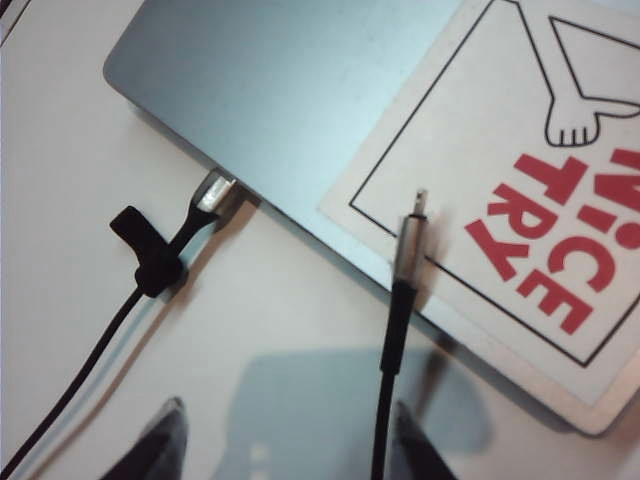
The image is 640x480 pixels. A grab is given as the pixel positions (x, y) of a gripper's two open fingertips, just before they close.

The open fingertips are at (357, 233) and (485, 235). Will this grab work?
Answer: Yes

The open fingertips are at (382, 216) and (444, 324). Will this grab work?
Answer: No

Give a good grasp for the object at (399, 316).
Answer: [[358, 273], [464, 294]]

